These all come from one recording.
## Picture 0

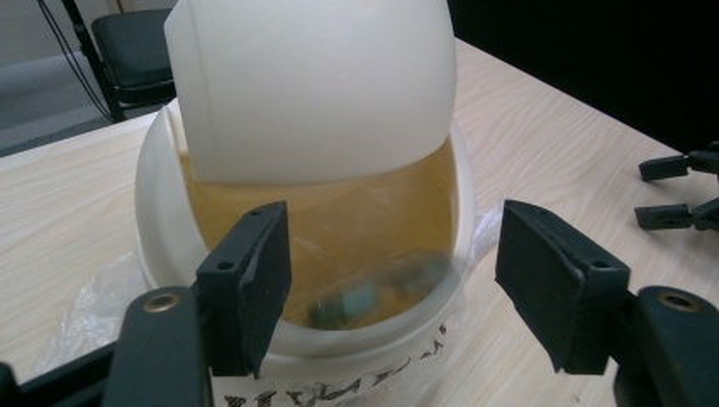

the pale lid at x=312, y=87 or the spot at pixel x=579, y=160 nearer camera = the pale lid at x=312, y=87
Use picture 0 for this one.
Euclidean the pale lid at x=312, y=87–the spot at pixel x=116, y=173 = 12 inches
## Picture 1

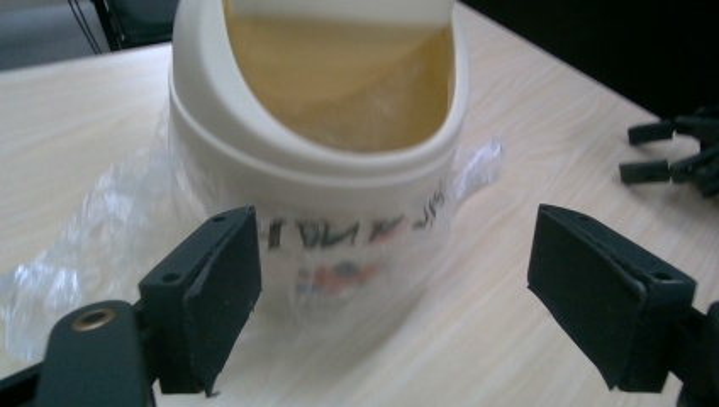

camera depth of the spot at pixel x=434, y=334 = 10 inches
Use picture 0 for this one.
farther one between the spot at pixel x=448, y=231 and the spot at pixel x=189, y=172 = the spot at pixel x=448, y=231
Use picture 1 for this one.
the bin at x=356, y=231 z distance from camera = 6 inches
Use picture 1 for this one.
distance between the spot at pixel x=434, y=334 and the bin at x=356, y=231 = 5 inches
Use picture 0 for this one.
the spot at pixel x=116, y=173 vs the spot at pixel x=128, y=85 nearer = the spot at pixel x=116, y=173
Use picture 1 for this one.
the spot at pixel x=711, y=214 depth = 15 inches
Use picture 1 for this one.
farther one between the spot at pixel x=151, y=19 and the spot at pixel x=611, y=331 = the spot at pixel x=151, y=19
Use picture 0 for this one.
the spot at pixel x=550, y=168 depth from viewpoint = 16 inches
